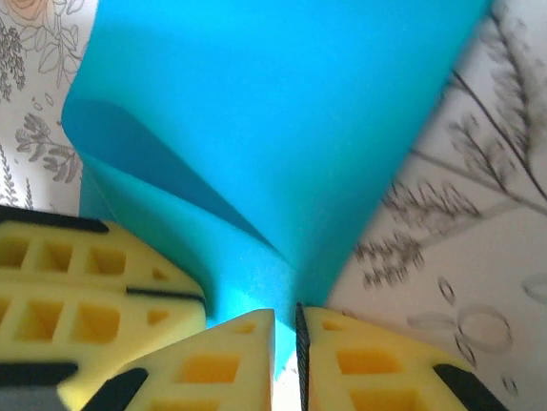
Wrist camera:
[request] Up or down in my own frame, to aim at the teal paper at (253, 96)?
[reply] Up.
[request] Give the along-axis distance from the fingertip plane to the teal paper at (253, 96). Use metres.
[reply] 0.014m.
